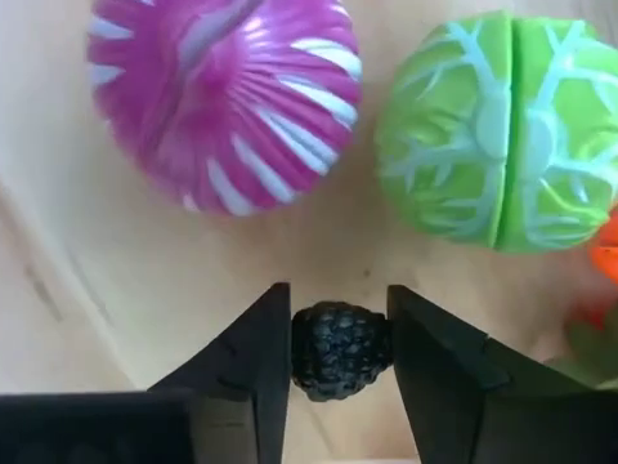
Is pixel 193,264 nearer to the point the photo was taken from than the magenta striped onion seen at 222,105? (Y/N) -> N
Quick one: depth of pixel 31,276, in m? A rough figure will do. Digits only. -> 0.11
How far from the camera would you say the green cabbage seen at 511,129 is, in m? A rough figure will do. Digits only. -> 0.07
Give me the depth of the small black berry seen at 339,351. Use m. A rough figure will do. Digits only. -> 0.10
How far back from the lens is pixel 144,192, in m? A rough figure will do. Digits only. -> 0.11
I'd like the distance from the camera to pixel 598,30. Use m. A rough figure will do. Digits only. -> 0.11
